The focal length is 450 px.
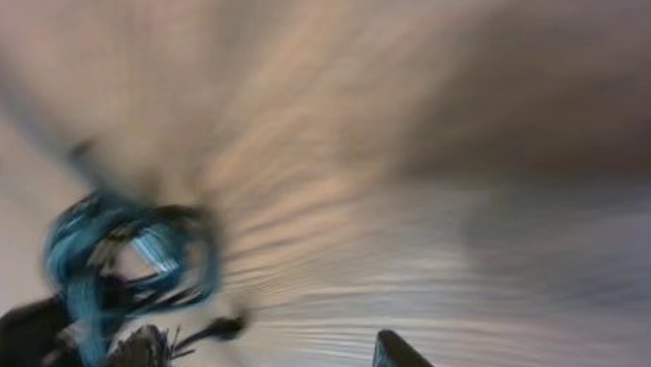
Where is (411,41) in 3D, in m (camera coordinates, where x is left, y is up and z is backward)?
(-0.016, 0.026, -0.085)

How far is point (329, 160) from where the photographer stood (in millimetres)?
124

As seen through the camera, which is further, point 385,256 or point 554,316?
point 385,256

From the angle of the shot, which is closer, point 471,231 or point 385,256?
point 471,231

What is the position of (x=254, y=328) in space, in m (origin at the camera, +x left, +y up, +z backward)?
(0.045, -0.092, -0.283)

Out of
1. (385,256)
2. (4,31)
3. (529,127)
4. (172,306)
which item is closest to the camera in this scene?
(529,127)

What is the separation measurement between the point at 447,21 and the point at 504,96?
16mm

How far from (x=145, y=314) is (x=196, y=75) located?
209 mm

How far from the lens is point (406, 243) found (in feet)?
0.413

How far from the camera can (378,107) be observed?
0.100 m

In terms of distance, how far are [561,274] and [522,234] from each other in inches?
0.45

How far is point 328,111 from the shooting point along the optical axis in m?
0.111

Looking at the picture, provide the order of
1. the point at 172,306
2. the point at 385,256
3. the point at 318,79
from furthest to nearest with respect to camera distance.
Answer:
the point at 172,306
the point at 385,256
the point at 318,79

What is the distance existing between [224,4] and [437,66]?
0.057 m

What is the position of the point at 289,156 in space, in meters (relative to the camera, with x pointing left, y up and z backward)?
(0.011, 0.008, -0.135)

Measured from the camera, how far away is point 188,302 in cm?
29.6

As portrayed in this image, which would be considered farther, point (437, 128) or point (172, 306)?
point (172, 306)

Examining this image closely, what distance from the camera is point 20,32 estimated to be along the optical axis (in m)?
0.224

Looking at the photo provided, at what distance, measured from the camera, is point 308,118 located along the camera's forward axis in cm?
11.8

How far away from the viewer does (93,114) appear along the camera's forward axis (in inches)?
9.01

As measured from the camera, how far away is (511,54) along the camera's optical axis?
2.99 inches

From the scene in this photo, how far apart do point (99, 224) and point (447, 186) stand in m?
0.206

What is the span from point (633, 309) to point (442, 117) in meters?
0.052
